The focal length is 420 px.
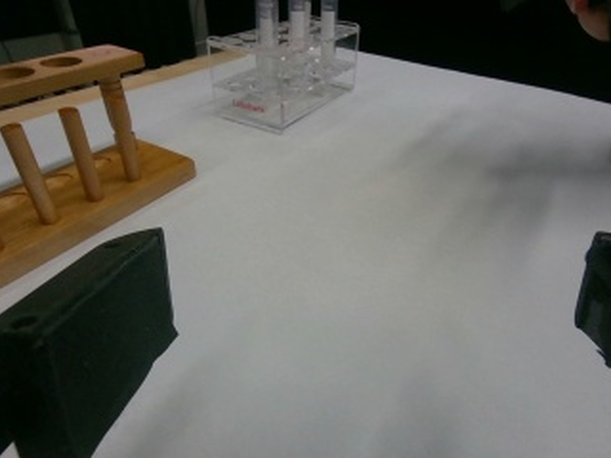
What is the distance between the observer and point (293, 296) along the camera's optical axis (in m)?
0.23

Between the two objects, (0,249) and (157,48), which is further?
(157,48)

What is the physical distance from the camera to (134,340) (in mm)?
76

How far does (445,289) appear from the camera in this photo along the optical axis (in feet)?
0.75

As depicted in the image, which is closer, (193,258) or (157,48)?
(193,258)

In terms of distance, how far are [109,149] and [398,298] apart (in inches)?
9.55

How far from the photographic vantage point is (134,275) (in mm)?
76

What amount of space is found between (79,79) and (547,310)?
301 millimetres

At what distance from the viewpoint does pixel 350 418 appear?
0.552 ft

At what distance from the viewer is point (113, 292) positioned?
7.0 cm

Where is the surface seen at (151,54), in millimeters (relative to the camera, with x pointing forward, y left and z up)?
(2391, 859, 984)

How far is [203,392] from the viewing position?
17.9 cm

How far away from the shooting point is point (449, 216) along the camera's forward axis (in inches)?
11.26

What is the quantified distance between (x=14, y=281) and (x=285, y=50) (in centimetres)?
26.3

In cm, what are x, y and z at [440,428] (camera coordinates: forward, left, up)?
(16.4, -5.5, -8.1)

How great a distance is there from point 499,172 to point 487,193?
0.135ft

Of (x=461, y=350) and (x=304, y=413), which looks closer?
(x=304, y=413)

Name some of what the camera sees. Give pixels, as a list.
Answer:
- wooden rack (23, 180)
